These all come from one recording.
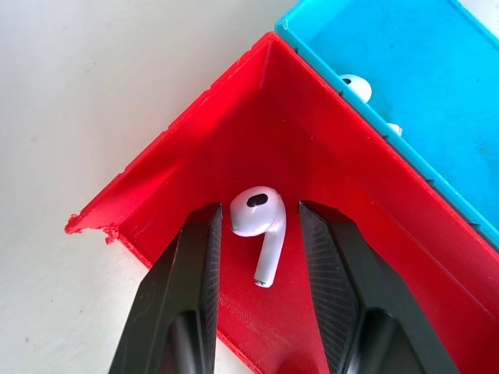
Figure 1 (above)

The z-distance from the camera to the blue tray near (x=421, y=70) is 14 centimeters.
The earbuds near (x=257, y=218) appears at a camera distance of 10 centimeters.
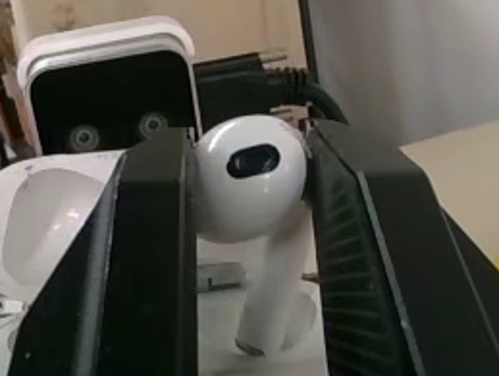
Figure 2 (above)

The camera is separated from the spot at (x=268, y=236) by 10 centimeters.
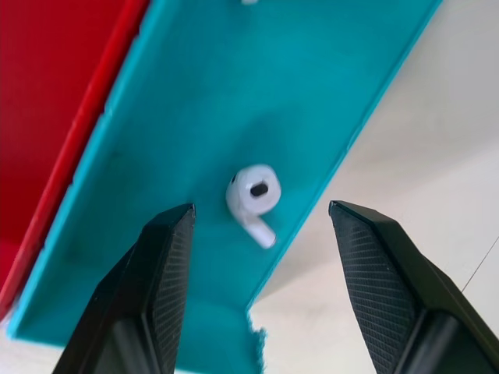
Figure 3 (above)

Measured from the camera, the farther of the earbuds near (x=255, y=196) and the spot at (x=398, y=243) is the earbuds near (x=255, y=196).
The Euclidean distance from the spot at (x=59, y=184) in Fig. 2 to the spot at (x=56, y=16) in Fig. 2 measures 92 centimeters.
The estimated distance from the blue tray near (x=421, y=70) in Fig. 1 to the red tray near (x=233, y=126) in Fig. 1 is 9 centimeters.
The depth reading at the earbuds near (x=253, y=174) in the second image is 10 centimeters.
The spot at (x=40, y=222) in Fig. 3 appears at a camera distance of 9 centimeters.
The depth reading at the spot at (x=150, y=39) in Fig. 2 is 20 centimeters.
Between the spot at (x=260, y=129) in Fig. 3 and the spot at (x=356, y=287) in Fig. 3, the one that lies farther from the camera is the spot at (x=260, y=129) in Fig. 3.
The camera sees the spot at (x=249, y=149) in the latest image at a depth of 13 centimeters.
